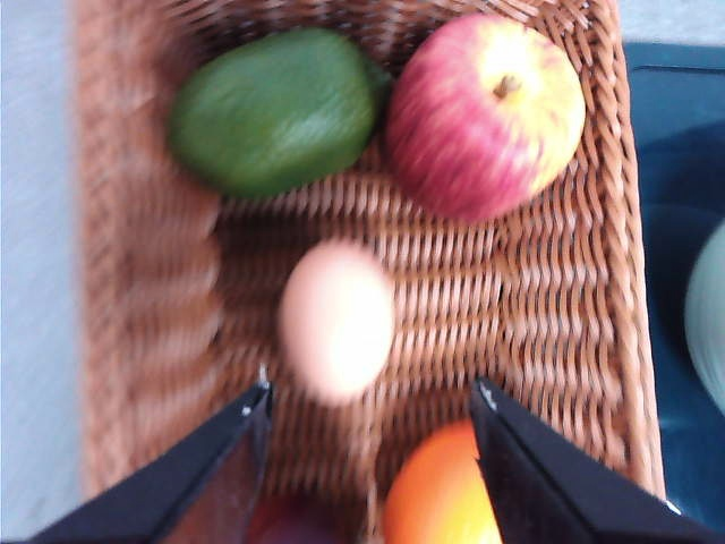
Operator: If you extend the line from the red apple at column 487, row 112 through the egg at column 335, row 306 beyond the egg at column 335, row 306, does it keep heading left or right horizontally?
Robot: left
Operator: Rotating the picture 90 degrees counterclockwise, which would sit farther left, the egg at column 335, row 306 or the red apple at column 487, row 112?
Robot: the red apple
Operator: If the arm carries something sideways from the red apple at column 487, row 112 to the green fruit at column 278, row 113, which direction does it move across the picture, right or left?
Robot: left
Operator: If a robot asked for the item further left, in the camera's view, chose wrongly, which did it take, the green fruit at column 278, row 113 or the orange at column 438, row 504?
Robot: the orange
